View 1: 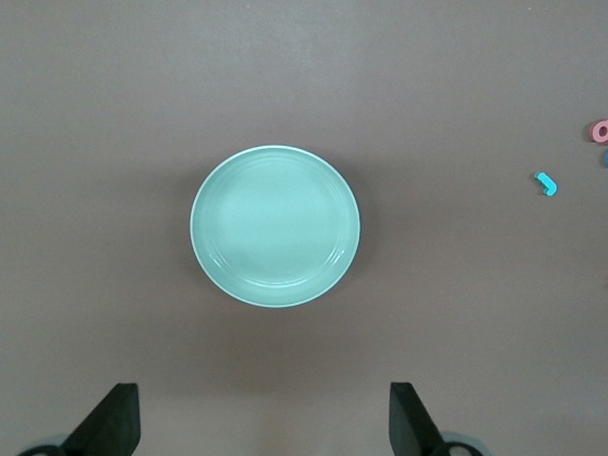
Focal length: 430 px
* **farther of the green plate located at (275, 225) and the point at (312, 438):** The point at (312, 438).
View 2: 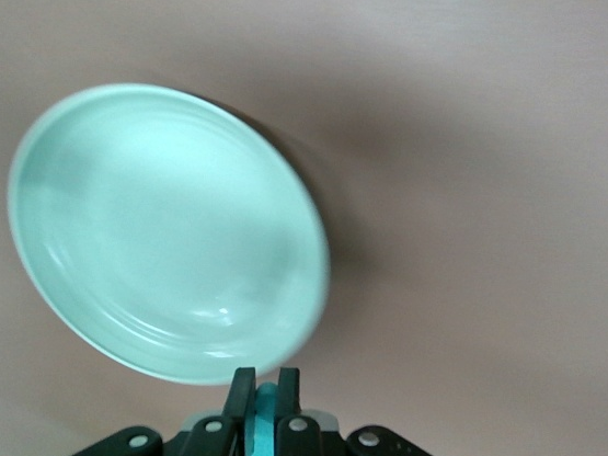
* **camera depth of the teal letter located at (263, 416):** 14.8cm.
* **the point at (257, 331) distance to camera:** 27.8cm.
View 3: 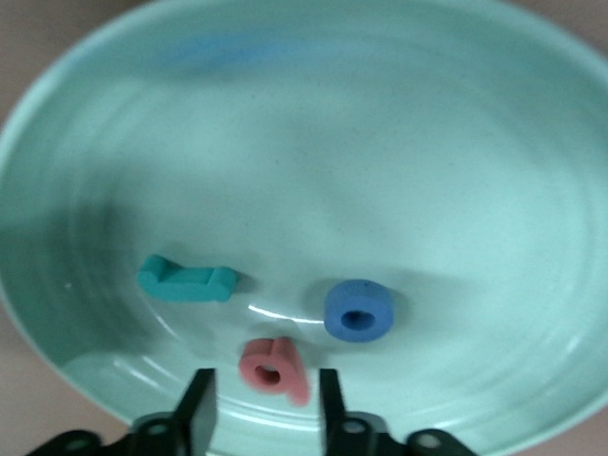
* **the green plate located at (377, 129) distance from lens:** 11.1cm.
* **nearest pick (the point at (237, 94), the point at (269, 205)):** The point at (237, 94).
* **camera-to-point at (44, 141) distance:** 10.2cm.
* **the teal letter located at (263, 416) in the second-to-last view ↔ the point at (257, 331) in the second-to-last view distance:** 13.1cm.
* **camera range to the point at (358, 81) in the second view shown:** 21.9cm.
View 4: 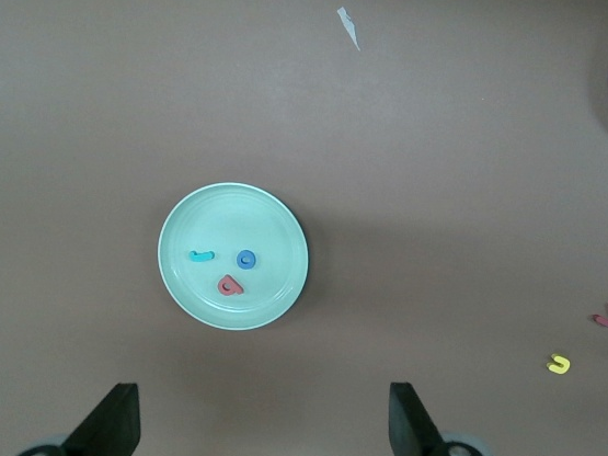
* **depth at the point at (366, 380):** 59.6cm.
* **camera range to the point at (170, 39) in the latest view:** 52.3cm.
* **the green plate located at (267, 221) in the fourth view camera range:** 55.6cm.
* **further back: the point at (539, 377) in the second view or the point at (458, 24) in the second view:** The point at (539, 377) in the second view.
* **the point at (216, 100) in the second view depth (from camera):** 23.4cm.
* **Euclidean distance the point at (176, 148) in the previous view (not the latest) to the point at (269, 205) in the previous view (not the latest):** 3.1cm.
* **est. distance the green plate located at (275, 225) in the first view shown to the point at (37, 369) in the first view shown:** 38.0cm.
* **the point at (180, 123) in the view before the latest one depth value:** 11.1cm.
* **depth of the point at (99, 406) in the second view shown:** 35.5cm.
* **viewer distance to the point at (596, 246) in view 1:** 55.0cm.
